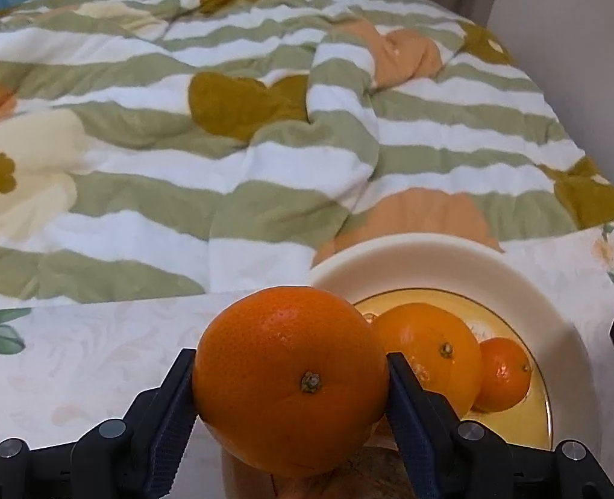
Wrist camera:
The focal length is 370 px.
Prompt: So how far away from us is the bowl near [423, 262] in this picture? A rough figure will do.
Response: 188 mm

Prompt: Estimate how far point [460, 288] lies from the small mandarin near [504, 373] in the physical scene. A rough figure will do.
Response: 60 mm

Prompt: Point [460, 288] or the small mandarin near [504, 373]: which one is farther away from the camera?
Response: point [460, 288]

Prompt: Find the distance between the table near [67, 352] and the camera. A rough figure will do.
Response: 161 mm

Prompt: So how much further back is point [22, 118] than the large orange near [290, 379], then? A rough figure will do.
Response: 318 mm

